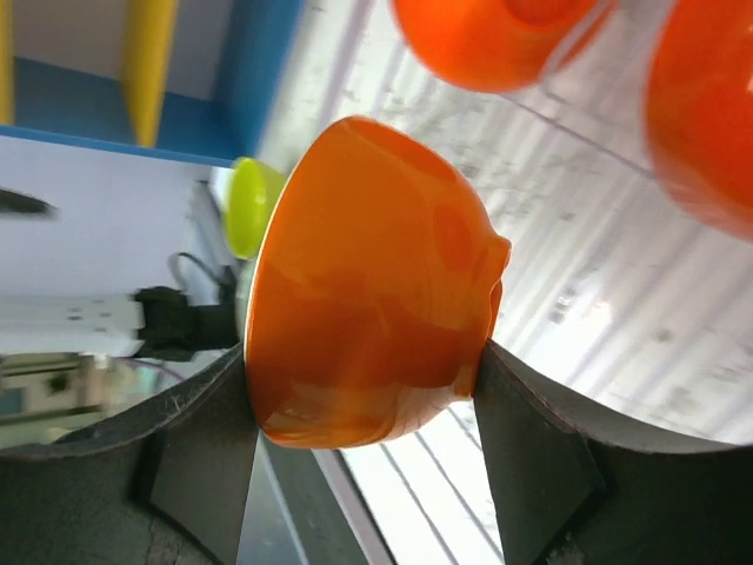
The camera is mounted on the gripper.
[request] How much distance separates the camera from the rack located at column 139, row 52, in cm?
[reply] around 54.6 cm
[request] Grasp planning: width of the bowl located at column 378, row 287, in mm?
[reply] around 67 mm
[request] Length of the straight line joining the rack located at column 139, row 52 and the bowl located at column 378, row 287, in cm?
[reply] around 58.7 cm
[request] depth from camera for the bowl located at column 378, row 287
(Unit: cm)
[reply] around 11.3 cm
